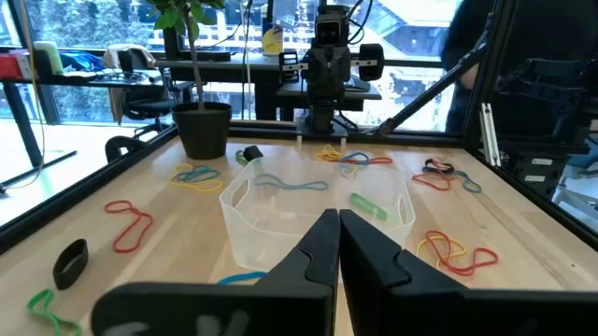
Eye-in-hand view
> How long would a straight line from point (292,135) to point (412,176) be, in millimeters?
306 mm
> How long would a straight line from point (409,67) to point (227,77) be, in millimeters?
2011 mm
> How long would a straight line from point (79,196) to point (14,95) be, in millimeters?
2797 mm
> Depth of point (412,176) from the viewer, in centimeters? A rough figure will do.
56 cm
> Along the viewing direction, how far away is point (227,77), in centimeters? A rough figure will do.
107 cm
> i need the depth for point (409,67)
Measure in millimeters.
2590 mm
